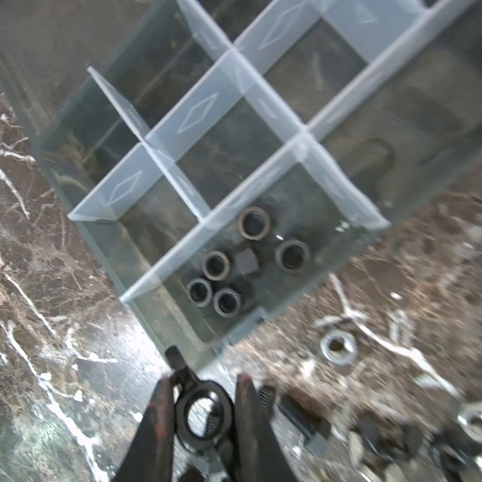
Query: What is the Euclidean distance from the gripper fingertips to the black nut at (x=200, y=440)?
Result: Around 0.8 inches.
